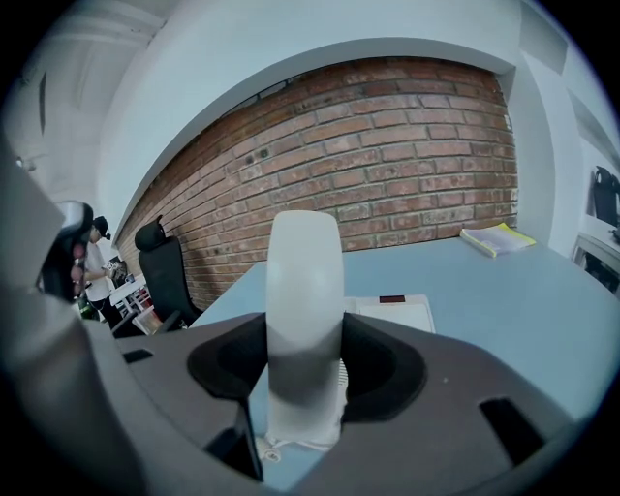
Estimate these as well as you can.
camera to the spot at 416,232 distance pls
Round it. Maybe 46 cm.
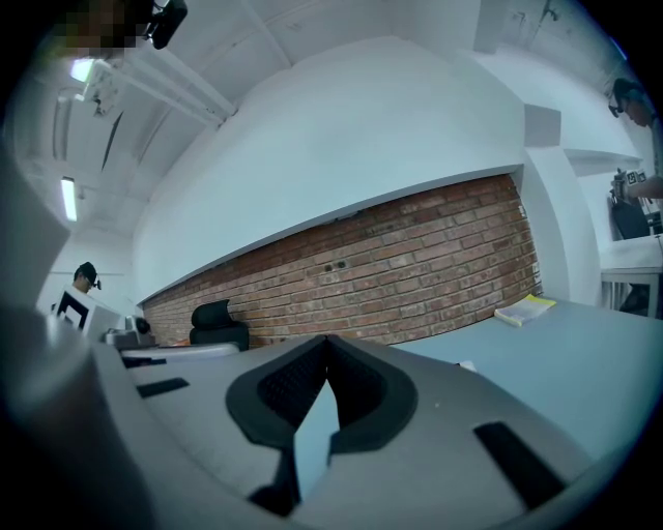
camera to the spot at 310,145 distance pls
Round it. Maybe 70 cm.
